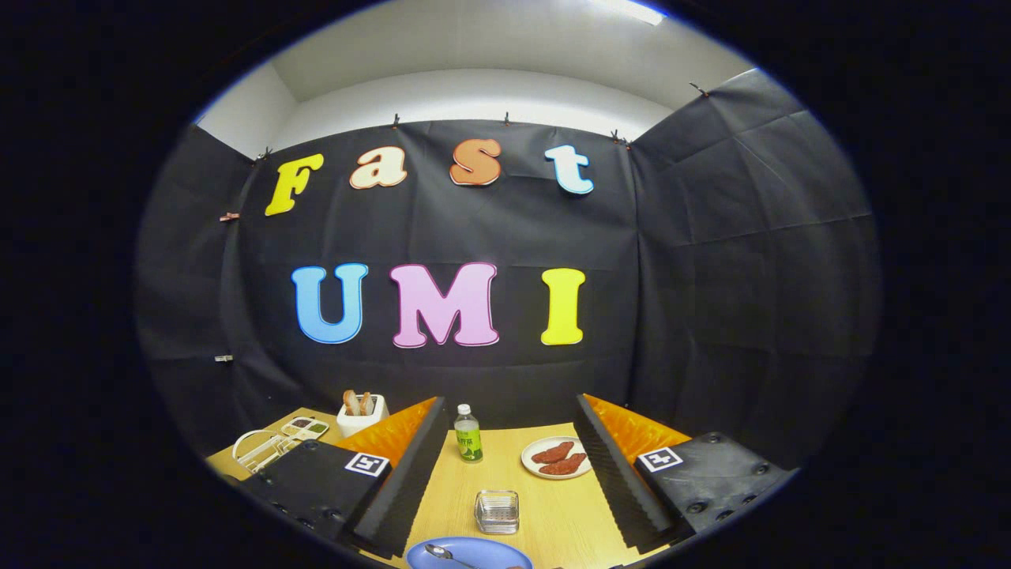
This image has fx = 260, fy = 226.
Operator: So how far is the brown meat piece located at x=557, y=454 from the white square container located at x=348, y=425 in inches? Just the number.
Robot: 21.2
